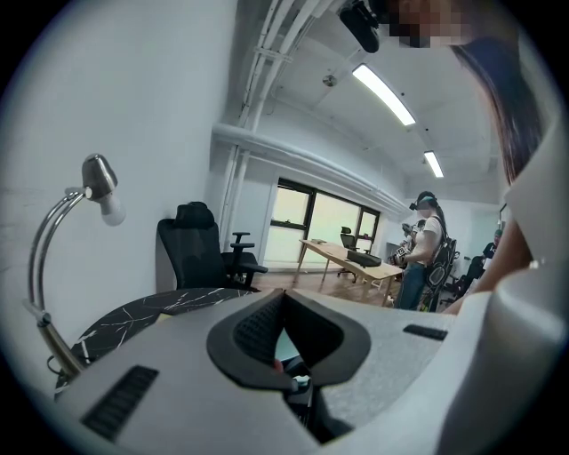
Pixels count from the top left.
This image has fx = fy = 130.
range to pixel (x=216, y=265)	108.5 cm
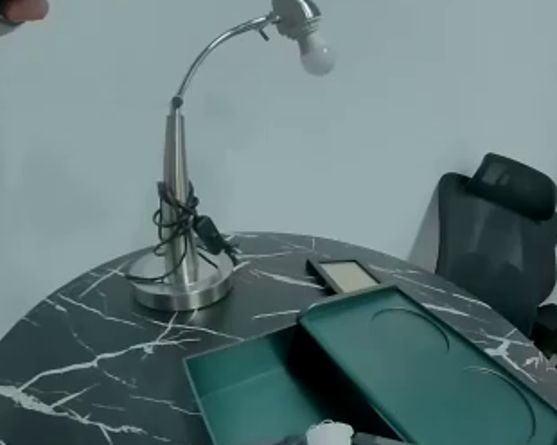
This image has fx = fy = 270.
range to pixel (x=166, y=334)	29.0 cm
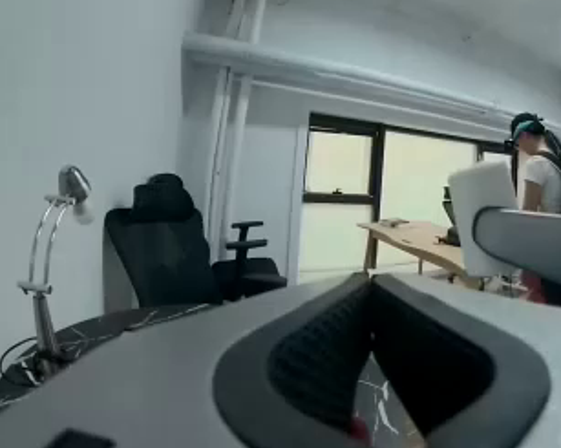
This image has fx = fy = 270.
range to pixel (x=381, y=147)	289.3 cm
